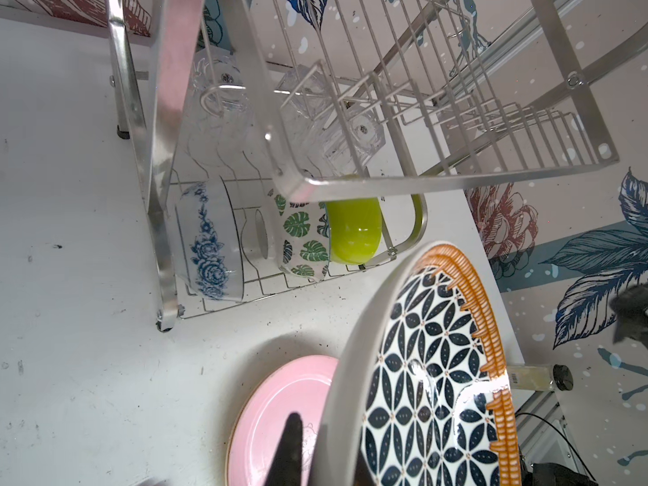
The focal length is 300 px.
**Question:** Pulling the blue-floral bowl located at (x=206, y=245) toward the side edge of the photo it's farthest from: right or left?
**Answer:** Right

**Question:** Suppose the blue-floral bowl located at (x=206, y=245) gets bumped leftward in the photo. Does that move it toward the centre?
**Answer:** No

